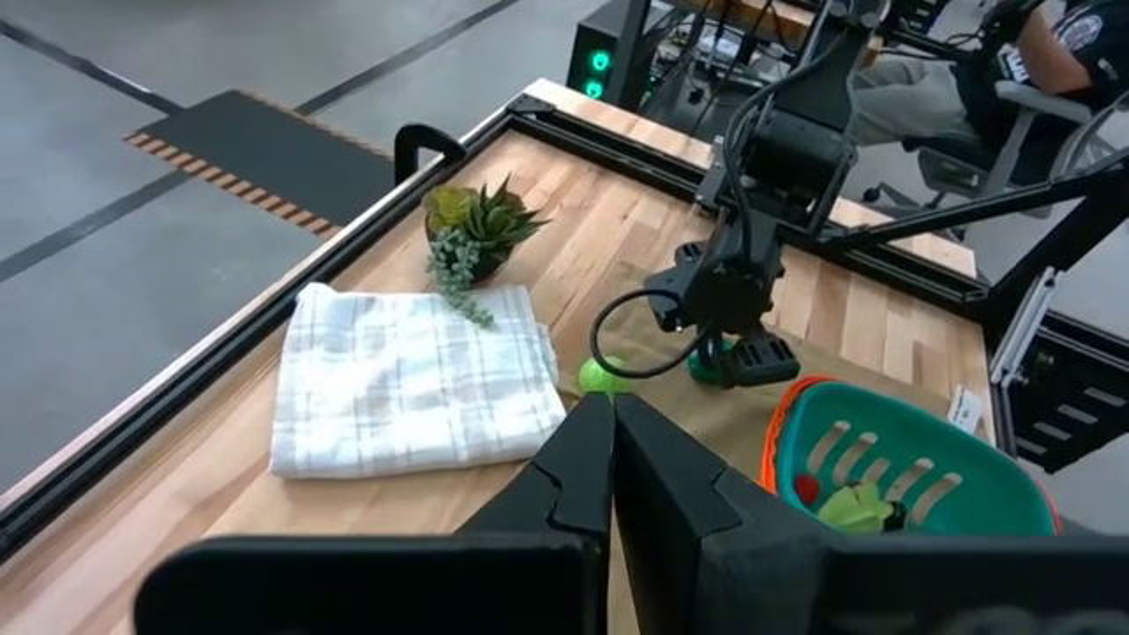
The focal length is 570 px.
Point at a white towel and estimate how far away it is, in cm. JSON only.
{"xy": [417, 390], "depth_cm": 51.9}
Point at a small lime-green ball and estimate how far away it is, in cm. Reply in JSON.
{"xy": [597, 380], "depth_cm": 54.9}
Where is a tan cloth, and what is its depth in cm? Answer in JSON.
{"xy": [724, 415], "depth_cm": 58.4}
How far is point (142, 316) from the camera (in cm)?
154.0
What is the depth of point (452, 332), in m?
0.567
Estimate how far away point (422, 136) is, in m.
0.759
